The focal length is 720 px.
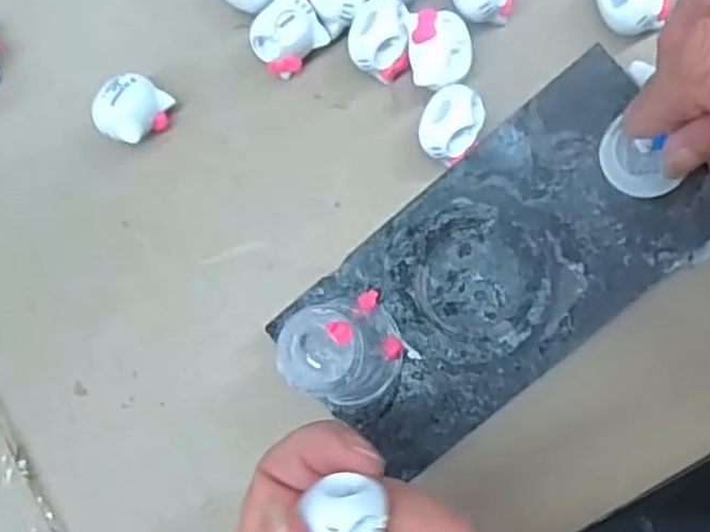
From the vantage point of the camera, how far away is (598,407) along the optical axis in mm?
245

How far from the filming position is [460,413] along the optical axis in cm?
23.7

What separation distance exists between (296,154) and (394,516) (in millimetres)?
152

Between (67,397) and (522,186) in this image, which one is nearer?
(522,186)

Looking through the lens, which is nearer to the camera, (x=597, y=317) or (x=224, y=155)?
(x=597, y=317)

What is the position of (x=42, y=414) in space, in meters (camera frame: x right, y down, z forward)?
(-0.119, 0.058, 0.278)

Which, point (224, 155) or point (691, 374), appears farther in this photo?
point (224, 155)

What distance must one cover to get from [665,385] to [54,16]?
27.5 centimetres

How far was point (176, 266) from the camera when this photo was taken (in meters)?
0.280

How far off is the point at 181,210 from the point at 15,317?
0.077m

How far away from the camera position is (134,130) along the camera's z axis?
27.1 cm

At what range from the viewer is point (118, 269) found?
28.1 cm

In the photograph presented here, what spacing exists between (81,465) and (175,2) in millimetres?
183

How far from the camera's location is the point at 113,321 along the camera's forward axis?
10.92 inches

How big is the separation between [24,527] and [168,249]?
12.0 centimetres

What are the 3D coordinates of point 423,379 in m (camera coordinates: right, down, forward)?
(0.023, 0.039, 0.240)

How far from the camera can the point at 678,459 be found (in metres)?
0.244

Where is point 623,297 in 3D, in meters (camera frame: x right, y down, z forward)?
(0.088, 0.010, 0.231)

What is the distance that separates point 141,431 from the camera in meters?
0.272

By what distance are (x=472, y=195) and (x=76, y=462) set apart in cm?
17.8

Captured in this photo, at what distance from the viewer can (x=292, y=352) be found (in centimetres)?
21.4
